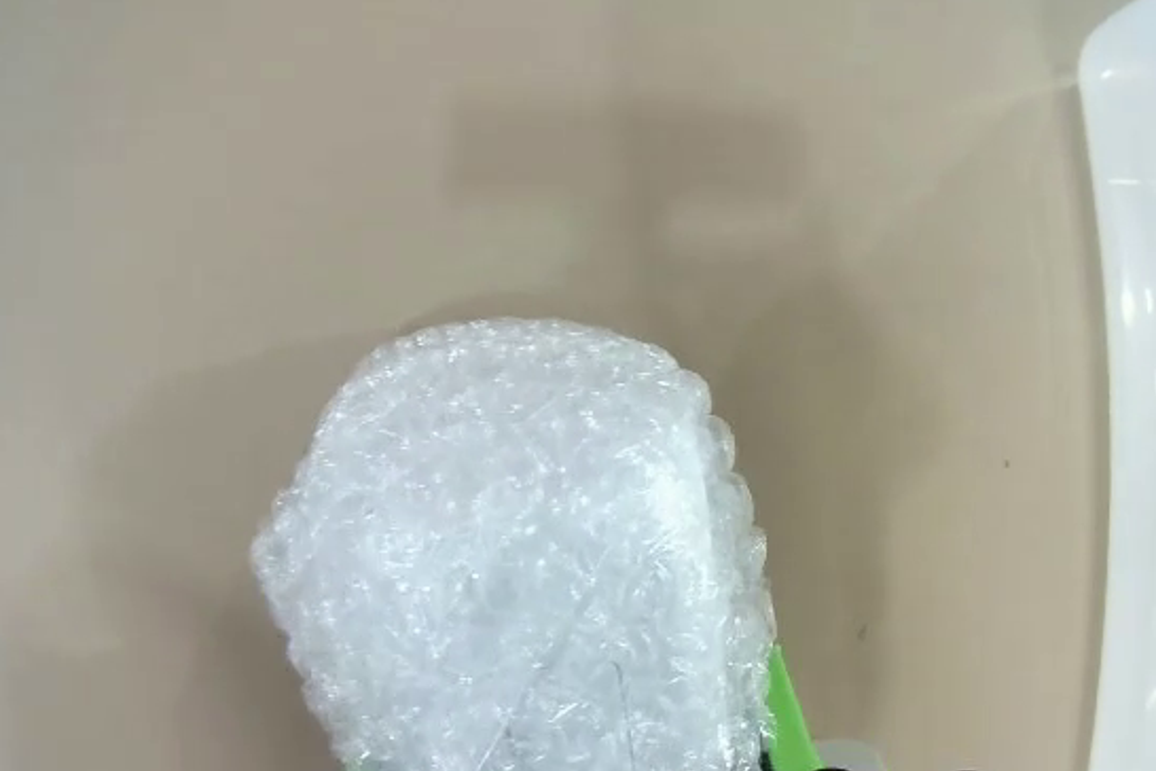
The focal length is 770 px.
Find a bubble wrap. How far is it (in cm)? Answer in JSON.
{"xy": [511, 547], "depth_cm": 9.8}
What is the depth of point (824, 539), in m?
0.184
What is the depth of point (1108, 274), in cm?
17.2
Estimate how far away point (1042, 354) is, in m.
0.179
